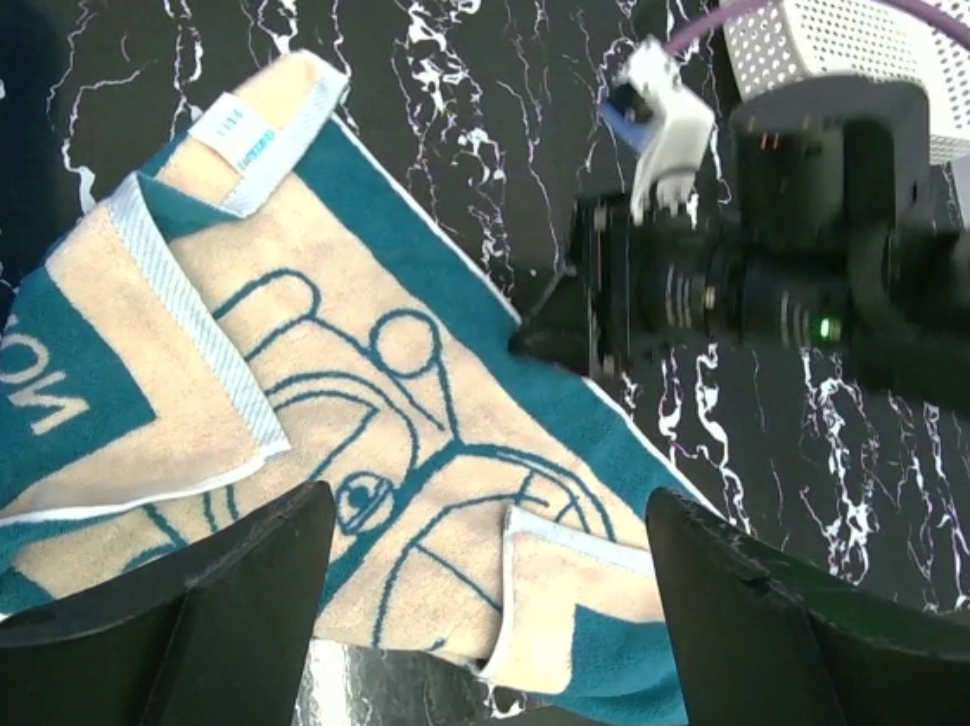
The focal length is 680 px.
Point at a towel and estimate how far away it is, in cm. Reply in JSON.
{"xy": [256, 324], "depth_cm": 38.4}
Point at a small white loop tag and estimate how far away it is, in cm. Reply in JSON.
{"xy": [232, 128], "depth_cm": 38.3}
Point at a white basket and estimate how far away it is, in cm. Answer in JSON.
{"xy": [791, 42], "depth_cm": 51.6}
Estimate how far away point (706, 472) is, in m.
0.510
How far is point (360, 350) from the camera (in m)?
0.409
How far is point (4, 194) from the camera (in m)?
0.343
